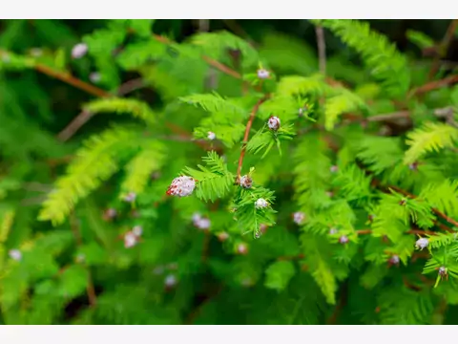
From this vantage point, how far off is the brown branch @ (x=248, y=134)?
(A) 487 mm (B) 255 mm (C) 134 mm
(A)
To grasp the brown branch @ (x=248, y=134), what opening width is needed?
3 mm
